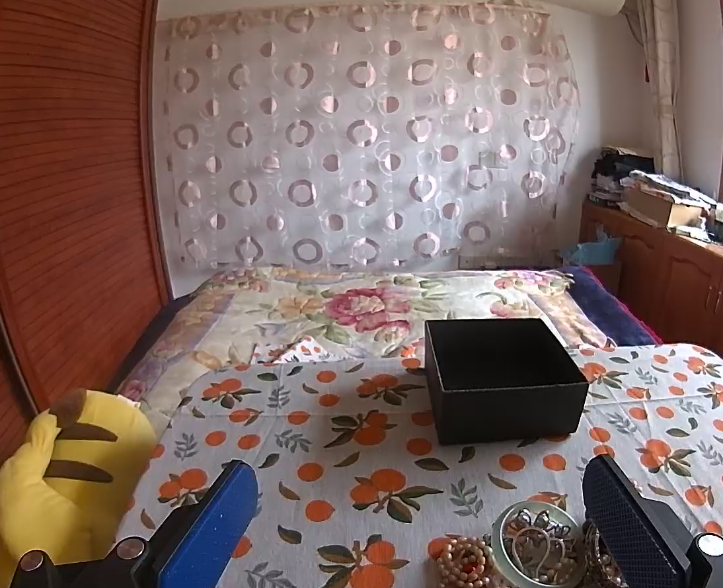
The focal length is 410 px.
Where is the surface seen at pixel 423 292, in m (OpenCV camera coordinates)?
(0.206, -0.007, 1.350)

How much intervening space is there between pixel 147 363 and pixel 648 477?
0.98 meters

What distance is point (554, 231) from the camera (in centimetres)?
216.4

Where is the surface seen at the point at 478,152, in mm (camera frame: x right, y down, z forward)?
(607, -782, 2051)

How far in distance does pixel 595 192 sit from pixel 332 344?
1.91 meters

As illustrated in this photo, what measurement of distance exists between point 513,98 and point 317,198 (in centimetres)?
118.9

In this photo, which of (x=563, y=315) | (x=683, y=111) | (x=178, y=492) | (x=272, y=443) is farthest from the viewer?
(x=683, y=111)

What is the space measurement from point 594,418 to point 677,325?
1.53 meters

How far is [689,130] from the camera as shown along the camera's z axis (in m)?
1.54

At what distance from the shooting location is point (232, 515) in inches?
3.56

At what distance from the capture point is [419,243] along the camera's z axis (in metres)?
2.24

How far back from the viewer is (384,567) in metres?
0.21

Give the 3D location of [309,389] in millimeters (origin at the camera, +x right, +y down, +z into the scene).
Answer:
(-55, 96, 408)

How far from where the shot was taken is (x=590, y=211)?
205.7cm

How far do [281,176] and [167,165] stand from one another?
0.68m

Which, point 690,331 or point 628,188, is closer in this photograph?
point 690,331

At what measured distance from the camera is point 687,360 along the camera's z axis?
0.40 meters

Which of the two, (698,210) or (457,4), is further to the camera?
(457,4)

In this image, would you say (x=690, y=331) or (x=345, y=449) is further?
(x=690, y=331)

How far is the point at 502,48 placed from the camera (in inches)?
71.86

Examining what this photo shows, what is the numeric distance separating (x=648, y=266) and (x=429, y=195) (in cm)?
119.5

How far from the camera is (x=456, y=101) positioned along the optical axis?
1.95m

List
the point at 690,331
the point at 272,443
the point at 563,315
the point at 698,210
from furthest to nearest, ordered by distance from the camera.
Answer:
the point at 698,210 → the point at 690,331 → the point at 563,315 → the point at 272,443
